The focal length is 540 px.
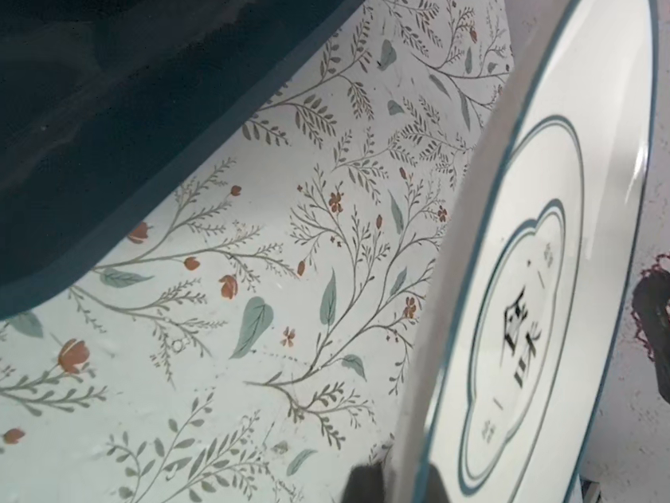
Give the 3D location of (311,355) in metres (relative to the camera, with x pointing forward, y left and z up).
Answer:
(0.325, 0.012, -0.055)

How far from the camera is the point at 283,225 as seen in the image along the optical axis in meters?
0.315

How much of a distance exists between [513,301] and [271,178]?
0.195 meters

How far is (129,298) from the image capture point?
0.813 ft

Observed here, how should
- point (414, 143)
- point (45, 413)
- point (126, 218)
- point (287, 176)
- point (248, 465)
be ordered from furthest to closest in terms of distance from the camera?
1. point (414, 143)
2. point (287, 176)
3. point (248, 465)
4. point (45, 413)
5. point (126, 218)

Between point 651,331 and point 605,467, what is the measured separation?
56.6 centimetres

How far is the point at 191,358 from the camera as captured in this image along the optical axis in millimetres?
269

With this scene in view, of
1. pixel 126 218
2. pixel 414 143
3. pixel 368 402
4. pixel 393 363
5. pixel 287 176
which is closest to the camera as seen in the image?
pixel 126 218

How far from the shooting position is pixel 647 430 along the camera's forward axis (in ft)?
2.159

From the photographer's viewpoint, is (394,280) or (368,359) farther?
(394,280)

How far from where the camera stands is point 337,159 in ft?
1.156

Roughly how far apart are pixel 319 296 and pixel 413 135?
0.164 m

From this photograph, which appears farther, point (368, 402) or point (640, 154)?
point (368, 402)

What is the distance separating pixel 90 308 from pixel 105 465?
0.196 ft

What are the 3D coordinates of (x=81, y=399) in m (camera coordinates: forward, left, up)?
(0.233, 0.098, -0.053)

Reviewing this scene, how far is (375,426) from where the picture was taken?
36.5cm

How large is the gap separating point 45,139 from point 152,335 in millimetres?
90

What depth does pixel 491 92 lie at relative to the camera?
0.548 metres

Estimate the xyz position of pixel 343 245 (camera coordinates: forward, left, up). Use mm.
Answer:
(352, -7, 5)

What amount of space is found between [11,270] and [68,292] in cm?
7.8

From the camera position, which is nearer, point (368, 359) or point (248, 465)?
point (248, 465)

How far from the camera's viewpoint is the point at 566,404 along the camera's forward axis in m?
0.198

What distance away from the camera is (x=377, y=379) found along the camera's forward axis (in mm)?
370
